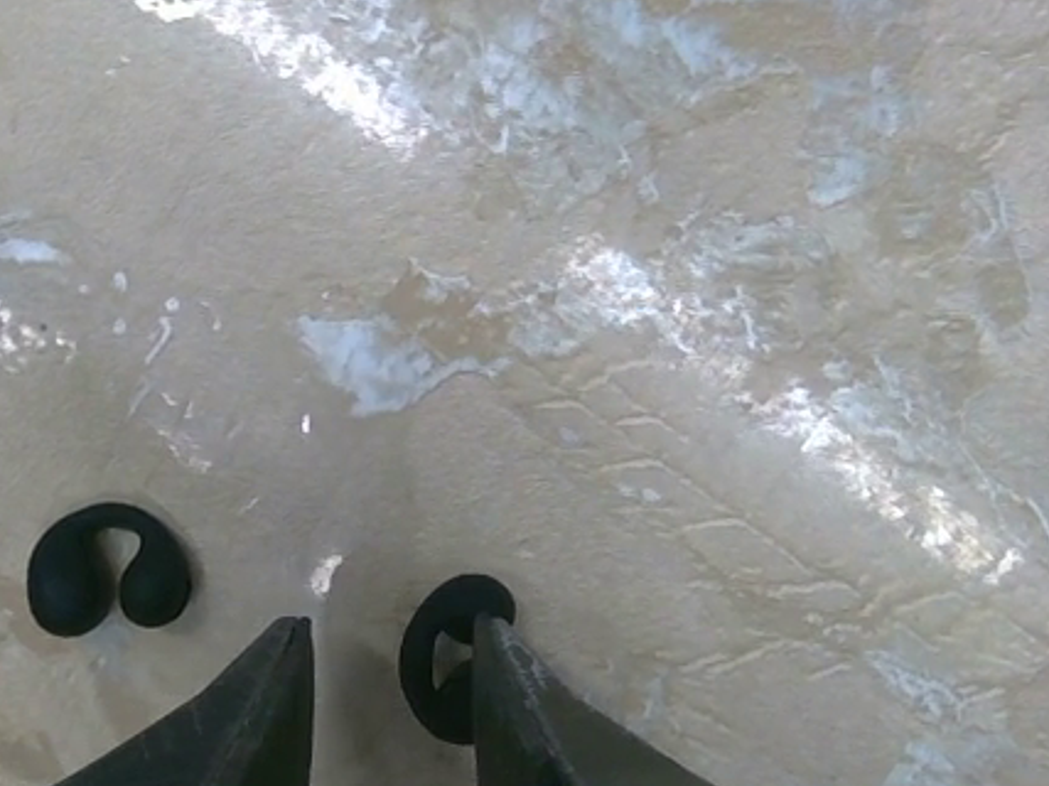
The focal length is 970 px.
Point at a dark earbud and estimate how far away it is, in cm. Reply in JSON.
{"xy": [67, 571], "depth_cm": 16.2}
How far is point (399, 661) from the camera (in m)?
0.17
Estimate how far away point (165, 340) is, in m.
0.17
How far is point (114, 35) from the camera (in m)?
0.16
